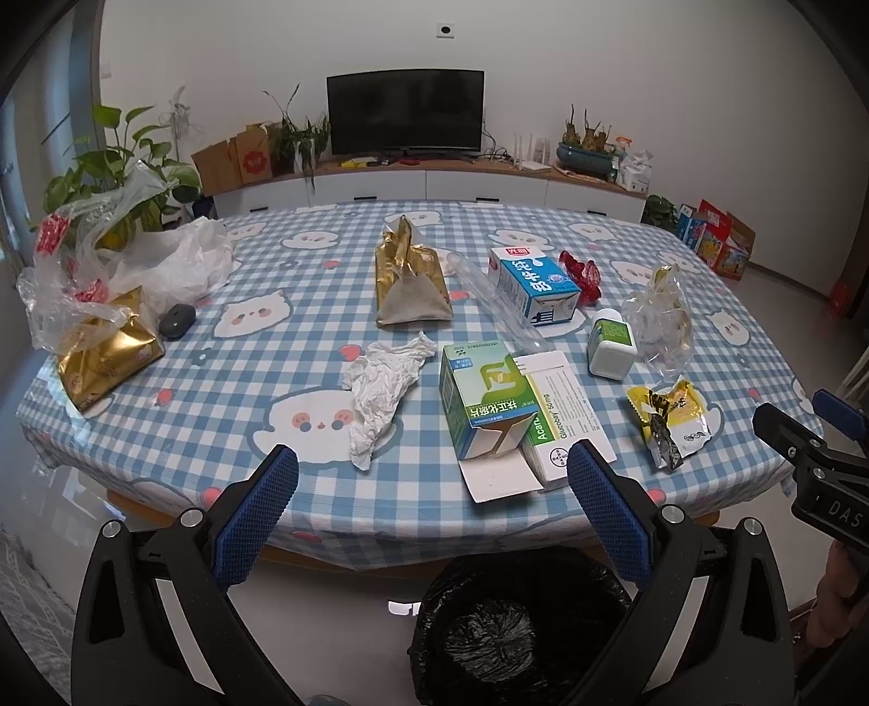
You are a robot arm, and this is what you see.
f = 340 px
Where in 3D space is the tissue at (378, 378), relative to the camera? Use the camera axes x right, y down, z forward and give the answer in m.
-0.040, 0.017, 0.252
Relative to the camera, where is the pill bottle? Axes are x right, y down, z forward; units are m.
0.161, -0.006, 0.269
